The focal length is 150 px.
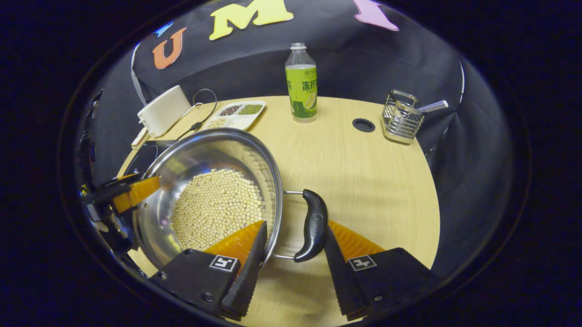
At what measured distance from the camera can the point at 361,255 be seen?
0.07 metres

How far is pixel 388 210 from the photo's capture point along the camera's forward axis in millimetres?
182

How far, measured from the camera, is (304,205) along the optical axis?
20.8 centimetres

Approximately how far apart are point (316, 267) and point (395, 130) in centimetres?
31.9

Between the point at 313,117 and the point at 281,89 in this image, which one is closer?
the point at 313,117

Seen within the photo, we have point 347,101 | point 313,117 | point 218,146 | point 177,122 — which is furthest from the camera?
point 177,122

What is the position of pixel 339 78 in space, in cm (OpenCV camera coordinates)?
(17.0, -36.8, 41.7)

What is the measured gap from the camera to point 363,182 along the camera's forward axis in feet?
0.72

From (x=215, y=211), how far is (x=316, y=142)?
23.5 cm

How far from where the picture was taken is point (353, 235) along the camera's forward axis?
0.10 meters

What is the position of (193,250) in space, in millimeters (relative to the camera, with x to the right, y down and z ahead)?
(-68, 64, 66)

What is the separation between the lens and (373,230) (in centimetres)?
16.8

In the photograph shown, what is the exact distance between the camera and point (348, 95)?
1.539 feet

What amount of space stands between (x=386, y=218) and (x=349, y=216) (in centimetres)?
6.2

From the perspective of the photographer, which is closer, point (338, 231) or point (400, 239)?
point (338, 231)

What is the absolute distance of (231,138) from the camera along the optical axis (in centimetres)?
20.8

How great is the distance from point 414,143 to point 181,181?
527 millimetres
